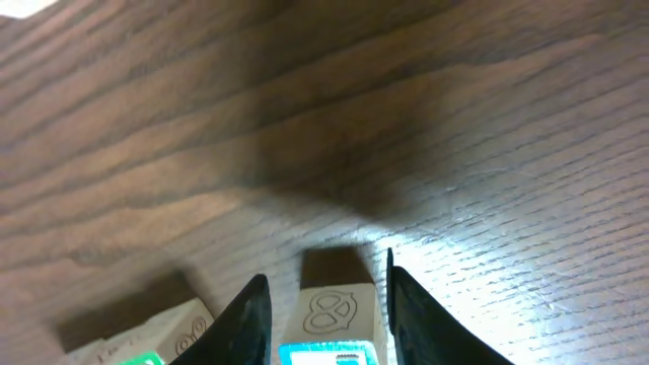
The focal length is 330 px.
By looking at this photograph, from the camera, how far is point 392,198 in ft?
0.372

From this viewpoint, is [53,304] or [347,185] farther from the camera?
[53,304]

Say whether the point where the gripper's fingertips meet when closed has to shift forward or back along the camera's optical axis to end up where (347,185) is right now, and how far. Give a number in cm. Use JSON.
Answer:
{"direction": "forward", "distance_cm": 2.0}

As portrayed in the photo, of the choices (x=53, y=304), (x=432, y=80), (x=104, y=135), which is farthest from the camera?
(x=53, y=304)

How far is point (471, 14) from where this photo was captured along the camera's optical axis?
9.5 cm

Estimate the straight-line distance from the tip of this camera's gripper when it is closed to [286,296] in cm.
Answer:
4.1

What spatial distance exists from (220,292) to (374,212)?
7.3 centimetres

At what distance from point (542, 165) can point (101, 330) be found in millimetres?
196

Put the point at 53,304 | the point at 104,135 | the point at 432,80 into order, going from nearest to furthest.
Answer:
the point at 432,80, the point at 104,135, the point at 53,304

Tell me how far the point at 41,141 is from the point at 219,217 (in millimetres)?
82

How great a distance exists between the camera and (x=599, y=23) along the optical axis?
9.0 cm

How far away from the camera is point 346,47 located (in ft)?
0.341

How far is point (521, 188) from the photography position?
0.105 meters

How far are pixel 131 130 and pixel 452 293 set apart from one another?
0.135 meters

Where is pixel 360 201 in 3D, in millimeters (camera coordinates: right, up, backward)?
(14, -7, -116)

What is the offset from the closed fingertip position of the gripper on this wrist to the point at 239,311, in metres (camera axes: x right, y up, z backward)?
(-0.018, 0.006, 0.023)

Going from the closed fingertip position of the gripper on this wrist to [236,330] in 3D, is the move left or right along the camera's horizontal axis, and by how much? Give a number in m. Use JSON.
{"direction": "left", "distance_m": 0.017}

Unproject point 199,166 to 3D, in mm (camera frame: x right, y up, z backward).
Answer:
(-46, 5, -124)

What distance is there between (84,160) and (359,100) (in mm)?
113

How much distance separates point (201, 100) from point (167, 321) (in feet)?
0.285

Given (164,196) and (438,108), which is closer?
(438,108)

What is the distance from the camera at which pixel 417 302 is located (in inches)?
2.85

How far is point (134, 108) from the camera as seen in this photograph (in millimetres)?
123

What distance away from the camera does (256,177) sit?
12.1 centimetres

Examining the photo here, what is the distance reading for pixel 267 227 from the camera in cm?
12.5

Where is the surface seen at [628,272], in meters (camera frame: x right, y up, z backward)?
(0.099, -0.029, -0.105)
